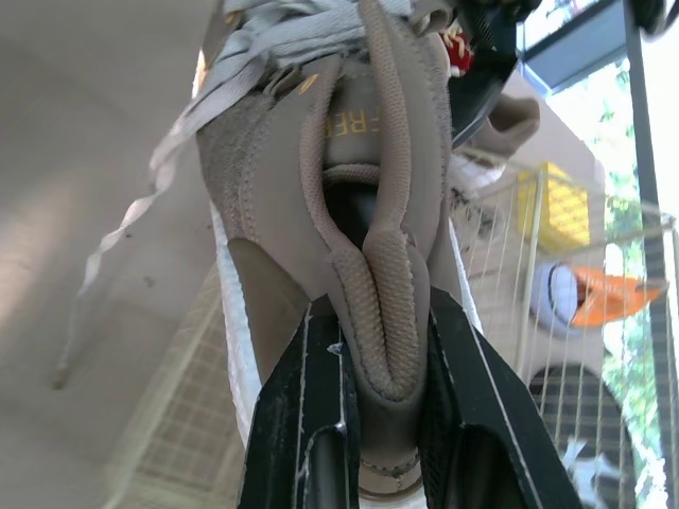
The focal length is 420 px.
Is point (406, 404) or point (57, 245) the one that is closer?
point (406, 404)

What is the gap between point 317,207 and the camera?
0.09 meters

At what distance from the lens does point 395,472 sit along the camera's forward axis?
76mm

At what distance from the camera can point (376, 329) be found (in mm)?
68

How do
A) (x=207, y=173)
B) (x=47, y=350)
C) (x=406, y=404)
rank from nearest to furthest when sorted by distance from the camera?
(x=406, y=404) < (x=207, y=173) < (x=47, y=350)

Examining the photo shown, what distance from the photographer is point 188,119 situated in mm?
148

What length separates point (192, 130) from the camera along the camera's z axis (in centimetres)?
14.8

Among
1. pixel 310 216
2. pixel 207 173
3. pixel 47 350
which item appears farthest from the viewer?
pixel 47 350

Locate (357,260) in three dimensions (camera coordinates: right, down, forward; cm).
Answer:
(0.3, 0.1, 7.3)

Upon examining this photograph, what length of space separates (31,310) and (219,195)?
0.21 metres

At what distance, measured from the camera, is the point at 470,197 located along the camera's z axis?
0.44m

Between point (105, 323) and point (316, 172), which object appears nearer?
point (316, 172)

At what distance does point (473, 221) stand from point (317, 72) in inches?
13.71

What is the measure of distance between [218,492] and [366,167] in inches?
10.69

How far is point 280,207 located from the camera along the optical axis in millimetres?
104

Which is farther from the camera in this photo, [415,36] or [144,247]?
[144,247]

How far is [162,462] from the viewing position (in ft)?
0.89

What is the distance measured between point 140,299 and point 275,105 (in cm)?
21.9

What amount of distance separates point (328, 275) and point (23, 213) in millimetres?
281

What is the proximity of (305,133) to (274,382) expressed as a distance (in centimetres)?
6.7

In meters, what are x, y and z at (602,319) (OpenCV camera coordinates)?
(0.333, 0.082, 0.518)

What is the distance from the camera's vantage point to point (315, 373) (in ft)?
0.20

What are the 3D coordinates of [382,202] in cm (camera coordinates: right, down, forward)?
(0.9, -1.1, 8.3)
